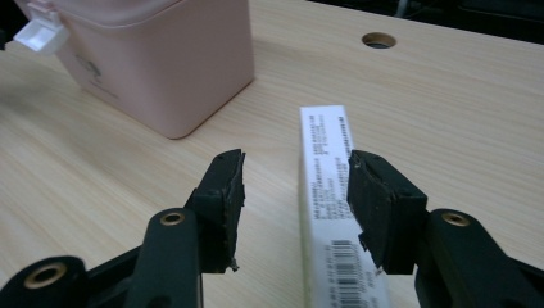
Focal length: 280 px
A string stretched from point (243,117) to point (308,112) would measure 15.0 cm.
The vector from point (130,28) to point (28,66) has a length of 34.7 cm.
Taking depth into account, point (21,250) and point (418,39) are 52.3 cm apart.
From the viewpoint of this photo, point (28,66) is 41.9 cm away.
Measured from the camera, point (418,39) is 40.9 cm away.
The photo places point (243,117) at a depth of 31.7 cm.
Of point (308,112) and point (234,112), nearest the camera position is point (308,112).
